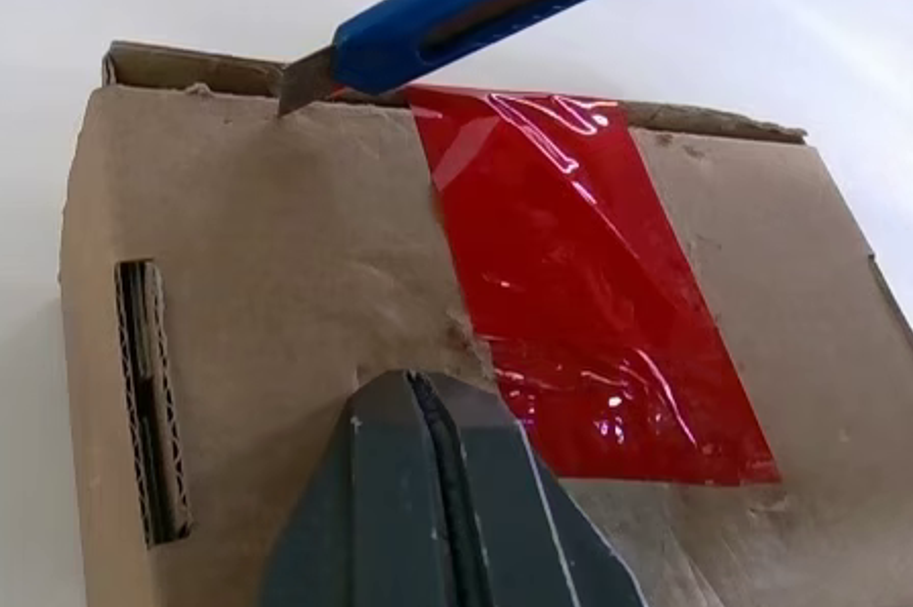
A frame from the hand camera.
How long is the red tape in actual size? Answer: 0.066 meters.
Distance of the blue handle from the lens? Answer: The camera is 0.102 meters from the blue handle.
